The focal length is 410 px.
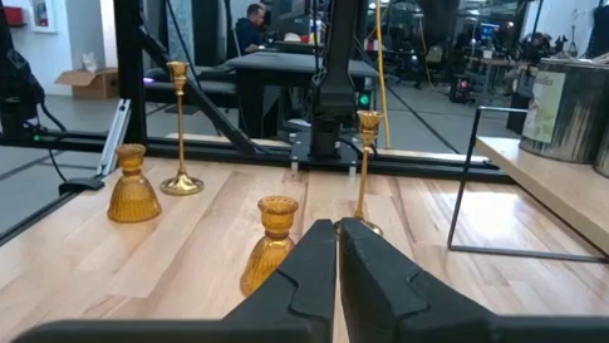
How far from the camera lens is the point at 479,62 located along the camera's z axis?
557.4 cm

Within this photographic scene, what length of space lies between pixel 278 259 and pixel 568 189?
25.1 centimetres

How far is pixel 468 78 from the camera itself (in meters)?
5.698

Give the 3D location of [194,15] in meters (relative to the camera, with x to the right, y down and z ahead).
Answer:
(-1.407, -1.982, 5.121)

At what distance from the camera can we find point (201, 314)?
1.211 feet

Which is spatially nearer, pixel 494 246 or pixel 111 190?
pixel 494 246

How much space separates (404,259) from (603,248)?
9.18 inches

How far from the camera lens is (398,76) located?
6523 mm

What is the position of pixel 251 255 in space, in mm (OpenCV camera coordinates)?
(-53, 85, 411)

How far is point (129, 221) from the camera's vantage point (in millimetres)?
525

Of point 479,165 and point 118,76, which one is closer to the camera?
point 118,76

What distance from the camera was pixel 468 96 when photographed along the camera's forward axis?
577.2 cm

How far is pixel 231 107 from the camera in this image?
126.1cm

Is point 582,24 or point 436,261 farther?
point 582,24

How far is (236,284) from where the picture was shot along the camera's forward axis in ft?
1.364

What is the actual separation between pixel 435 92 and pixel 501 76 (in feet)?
3.102

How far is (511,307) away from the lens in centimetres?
40.9

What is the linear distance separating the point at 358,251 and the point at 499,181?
0.765 metres

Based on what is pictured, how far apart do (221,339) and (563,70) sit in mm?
431

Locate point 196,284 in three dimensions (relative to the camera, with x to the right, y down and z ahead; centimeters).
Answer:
(-10.9, 11.4, 41.1)

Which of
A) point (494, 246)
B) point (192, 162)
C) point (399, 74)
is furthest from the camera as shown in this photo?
point (399, 74)

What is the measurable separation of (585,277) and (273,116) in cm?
100.8

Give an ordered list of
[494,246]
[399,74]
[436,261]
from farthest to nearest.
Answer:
[399,74] > [494,246] > [436,261]
